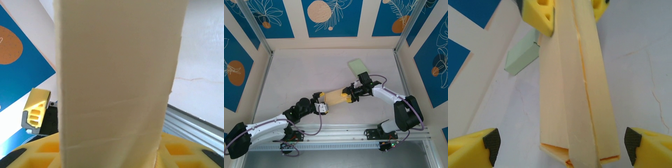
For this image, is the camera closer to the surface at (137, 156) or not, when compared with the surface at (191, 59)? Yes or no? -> Yes.
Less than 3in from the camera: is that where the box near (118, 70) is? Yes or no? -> Yes.
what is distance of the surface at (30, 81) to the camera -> 25.5in.
